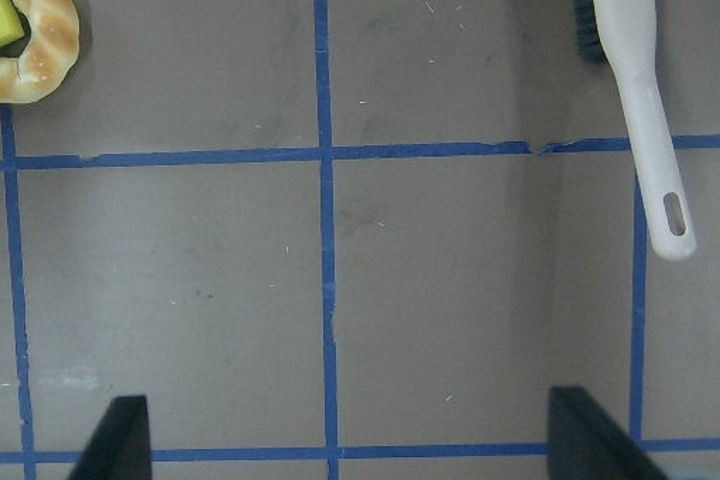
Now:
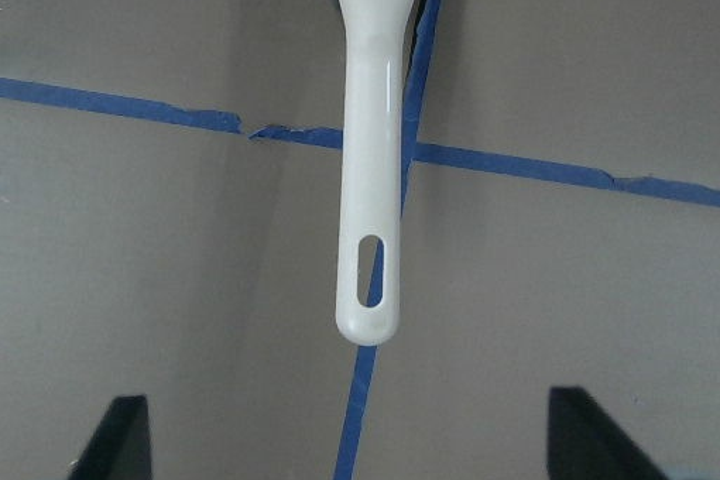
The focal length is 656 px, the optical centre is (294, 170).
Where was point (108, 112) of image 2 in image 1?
[441, 155]
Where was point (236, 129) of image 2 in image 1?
[528, 150]
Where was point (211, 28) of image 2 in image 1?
[501, 88]
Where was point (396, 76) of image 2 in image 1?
[658, 96]
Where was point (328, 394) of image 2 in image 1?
[617, 321]
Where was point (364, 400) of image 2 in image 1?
[643, 320]
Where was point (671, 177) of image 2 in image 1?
out of view
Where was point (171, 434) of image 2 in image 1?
[512, 367]
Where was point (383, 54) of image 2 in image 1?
[647, 84]
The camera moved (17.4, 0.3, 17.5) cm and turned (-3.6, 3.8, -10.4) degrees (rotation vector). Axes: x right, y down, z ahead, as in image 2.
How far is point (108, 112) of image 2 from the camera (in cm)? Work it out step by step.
Same point in image 1: (441, 155)
Lens distortion: small
Without the rotation = (441, 155) rotated by (3.6, -3.8, 10.4) degrees = (400, 137)
Disparity in x = 400 - 108 = 292 px
Pixels from centre = 400 - 294 = 106 px
Depth = (focal length * move right - pixels from centre * move ahead) / disparity = (656 * 17.4 - 106 * 17.5) / 292 = (11414.4 - 1855) / 292 = 9559.4 / 292 = 32.7 cm
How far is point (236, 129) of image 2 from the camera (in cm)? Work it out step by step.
Same point in image 1: (528, 150)
Lens distortion: small
Without the rotation = (528, 150) rotated by (3.6, -3.8, 10.4) degrees = (484, 148)
Disparity in x = 484 - 236 = 248 px
Pixels from centre = 484 - 294 = 190 px
Depth = (focal length * move right - pixels from centre * move ahead) / disparity = (656 * 17.4 - 190 * 17.5) / 248 = (11414.4 - 3325) / 248 = 8089.4 / 248 = 32.6 cm
